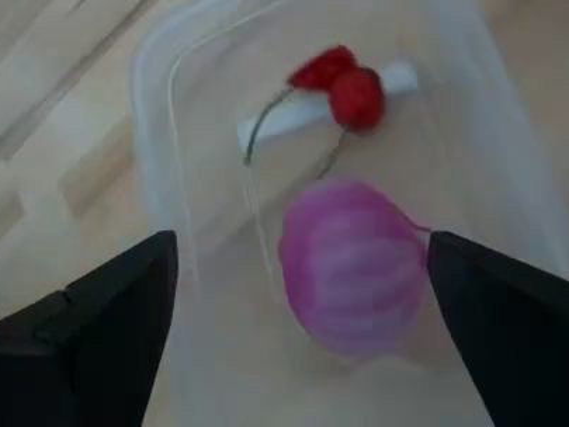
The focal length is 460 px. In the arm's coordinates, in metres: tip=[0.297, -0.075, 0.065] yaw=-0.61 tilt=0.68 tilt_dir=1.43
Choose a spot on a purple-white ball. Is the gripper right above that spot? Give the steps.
Purple-white ball: at (353, 267)
Going straight down, the gripper lands at: (331, 264)
Error right in the picture ≈ 0.006 m
Error up in the picture ≈ -0.001 m
Picture right, in the arm's axes = (cos(yaw), sin(yaw)) = (cos(-0.61), sin(-0.61)) = (0.820, -0.573)
Picture up, in the arm's axes = (-sin(yaw), cos(yaw)) = (0.573, 0.820)
Move = error right × picture right + error up × picture up = 0.006 × (0.820, -0.573) + (-0.001) × (0.573, 0.820) = (0.004, -0.004) m
New position = tip + move = (0.297, -0.075) + (0.004, -0.004) = (0.301, -0.079) m
Distance to move = √(0.004² + (-0.004)²) = 0.006 m
Lined up (within 0.02 m)? 0.006 < 0.02, so yes
